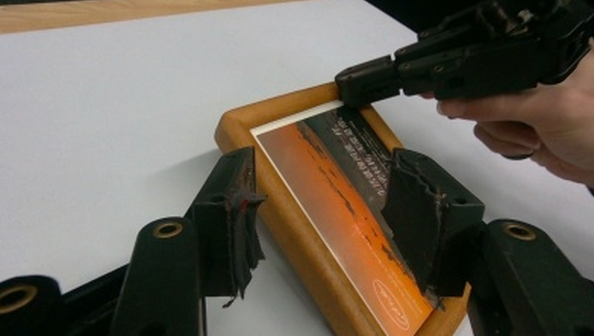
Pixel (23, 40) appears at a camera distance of 27.8cm.
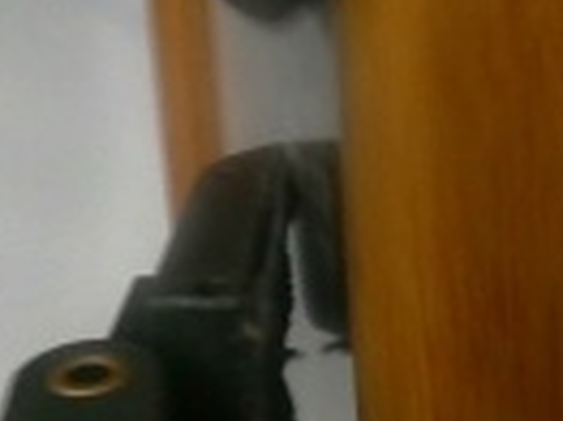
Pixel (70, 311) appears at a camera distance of 24.9cm.
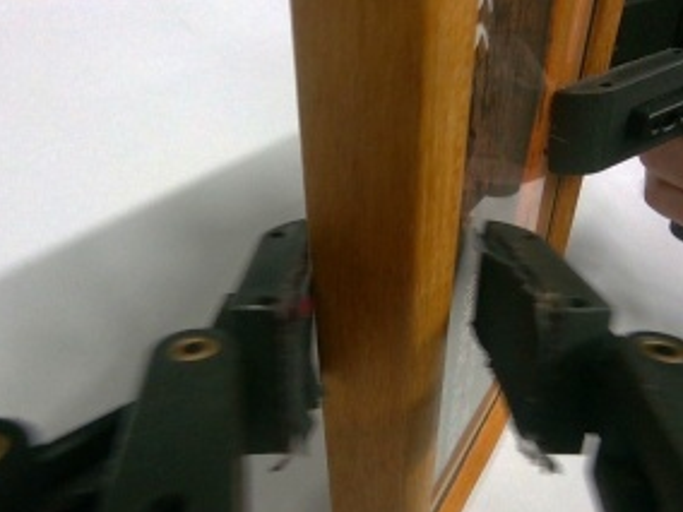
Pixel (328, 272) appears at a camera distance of 8.2cm.
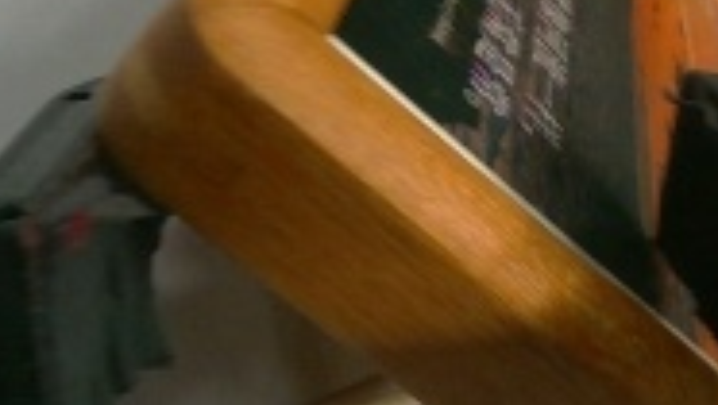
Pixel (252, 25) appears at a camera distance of 7.0cm.
